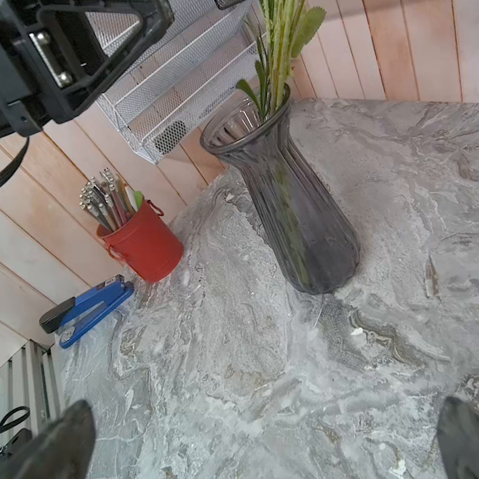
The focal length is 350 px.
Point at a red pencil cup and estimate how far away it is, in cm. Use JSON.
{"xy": [144, 245], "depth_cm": 57.5}
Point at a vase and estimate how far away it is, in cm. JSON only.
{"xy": [307, 228], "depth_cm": 36.6}
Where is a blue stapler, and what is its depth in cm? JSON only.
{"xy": [71, 319], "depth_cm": 59.5}
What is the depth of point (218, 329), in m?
0.471
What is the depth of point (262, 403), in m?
0.369
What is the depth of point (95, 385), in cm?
51.2
